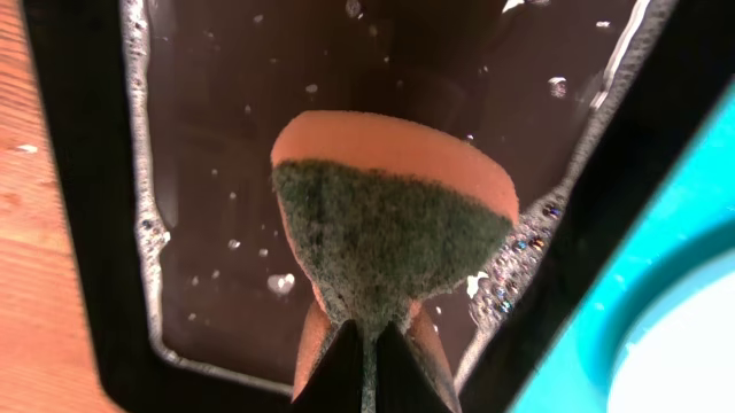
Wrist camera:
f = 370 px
> How far is the spot at pixel (246, 113) from where the picture was taken?
14.6 centimeters.
> Camera-wise, the spot at pixel (36, 244) or the spot at pixel (701, 102), which is closer?
The spot at pixel (701, 102).
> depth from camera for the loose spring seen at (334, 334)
I'd need a view that shows the loose spring, and this one doesn't.
